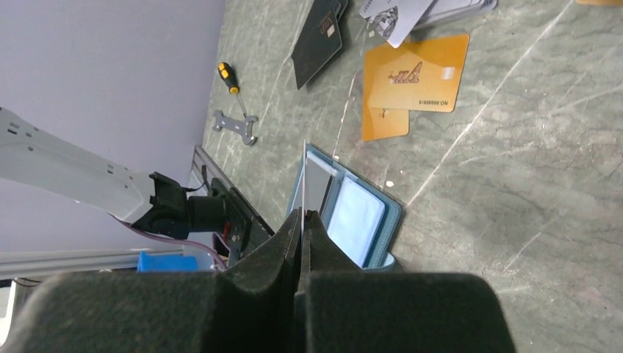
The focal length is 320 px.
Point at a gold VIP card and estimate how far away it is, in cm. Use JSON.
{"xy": [413, 73], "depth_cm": 25.2}
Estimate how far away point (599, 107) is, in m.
0.16
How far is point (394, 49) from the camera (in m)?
0.27
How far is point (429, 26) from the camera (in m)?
0.24
